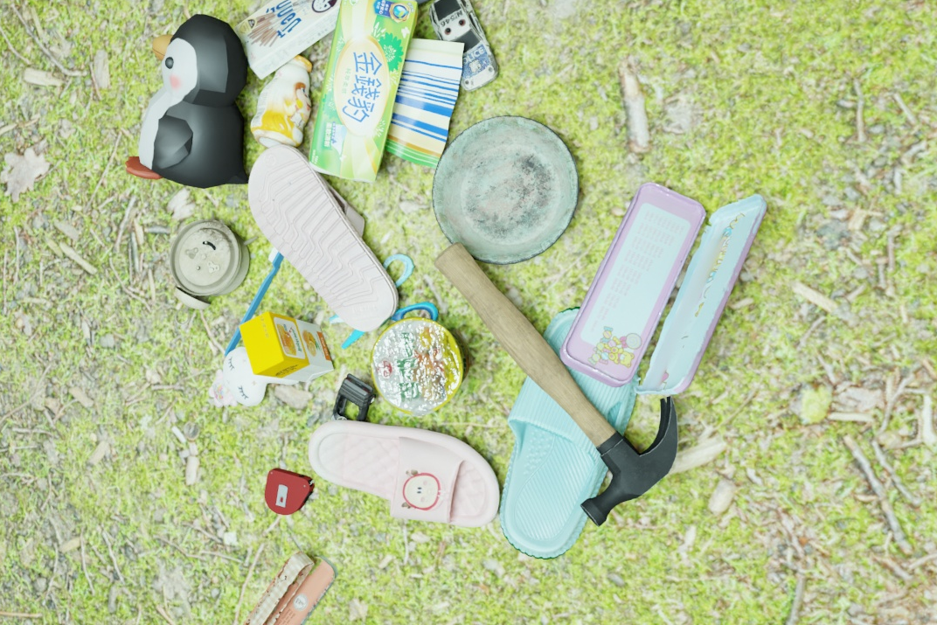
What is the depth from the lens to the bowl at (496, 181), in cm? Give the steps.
Edge pixels: (505, 116), (505, 264)
Real size across the line of sight ≈ 16.0 cm
Apparent size = 264 − 116 = 148 px
Focal length ≈ 800 px
Distance = focal length × real size / apparent size = 800 × 16.0 / 148 = 86.5 cm
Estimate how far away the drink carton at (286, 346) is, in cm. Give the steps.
Edge pixels: (244, 345), (328, 346)
Real size across the line of sight ≈ 9.6 cm
Apparent size = √((328 − 244)² + (346 − 345)²) = 84 px
Distance = focal length × real size / apparent size = 800 × 9.6 / 84 = 91.4 cm
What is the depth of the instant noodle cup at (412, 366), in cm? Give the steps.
Edge pixels: (417, 317), (417, 416)
Real size across the line of sight ≈ 10.6 cm
Apparent size = 416 − 317 = 99 px
Distance = focal length × real size / apparent size = 800 × 10.6 / 99 = 85.7 cm
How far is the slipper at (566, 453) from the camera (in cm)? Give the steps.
Edge pixels: (577, 309), (542, 558)
Real size across the line of sight ≈ 26.2 cm
Apparent size = √((577 − 542)² + (558 − 309)²) = 251 px
Distance = focal length × real size / apparent size = 800 × 26.2 / 251 = 83.5 cm
